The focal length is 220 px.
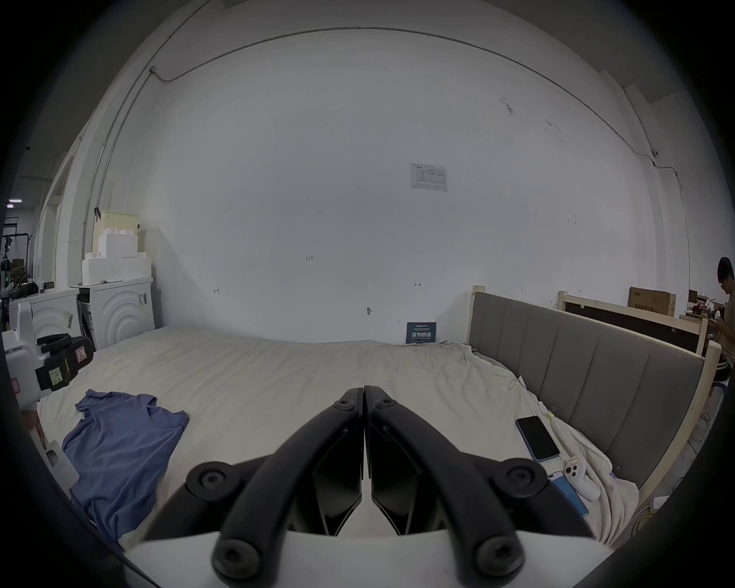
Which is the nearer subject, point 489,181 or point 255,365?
point 255,365

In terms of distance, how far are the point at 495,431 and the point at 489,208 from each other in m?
1.235

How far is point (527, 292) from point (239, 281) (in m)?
1.877

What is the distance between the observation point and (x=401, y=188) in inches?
45.09

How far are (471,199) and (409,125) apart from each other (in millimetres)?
614

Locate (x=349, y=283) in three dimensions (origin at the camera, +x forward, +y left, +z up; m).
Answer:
(1.206, 0.101, 0.064)

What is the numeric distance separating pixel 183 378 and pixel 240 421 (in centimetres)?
37.0

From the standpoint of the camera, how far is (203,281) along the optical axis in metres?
1.187

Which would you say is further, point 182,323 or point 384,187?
point 182,323

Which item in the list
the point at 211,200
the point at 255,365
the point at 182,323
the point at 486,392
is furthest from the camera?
the point at 182,323

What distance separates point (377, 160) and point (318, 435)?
1.349 metres

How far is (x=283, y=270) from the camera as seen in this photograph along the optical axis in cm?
119.0

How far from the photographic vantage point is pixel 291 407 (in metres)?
0.563

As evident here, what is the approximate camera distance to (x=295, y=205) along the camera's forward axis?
1146 mm

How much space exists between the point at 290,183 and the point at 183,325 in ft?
4.105

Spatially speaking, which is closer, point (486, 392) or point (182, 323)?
point (486, 392)

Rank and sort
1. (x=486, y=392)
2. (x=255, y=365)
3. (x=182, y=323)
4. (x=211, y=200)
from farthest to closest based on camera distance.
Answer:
(x=182, y=323) > (x=211, y=200) > (x=255, y=365) > (x=486, y=392)

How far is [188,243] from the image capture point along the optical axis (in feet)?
3.784

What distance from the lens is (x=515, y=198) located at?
115.2cm

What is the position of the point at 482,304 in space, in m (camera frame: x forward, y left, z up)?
(1.023, -0.592, -0.051)

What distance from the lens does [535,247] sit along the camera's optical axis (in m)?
1.192

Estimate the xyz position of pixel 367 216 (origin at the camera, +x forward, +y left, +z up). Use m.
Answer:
(1.163, 0.003, 0.438)

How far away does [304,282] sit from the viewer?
1.200 metres
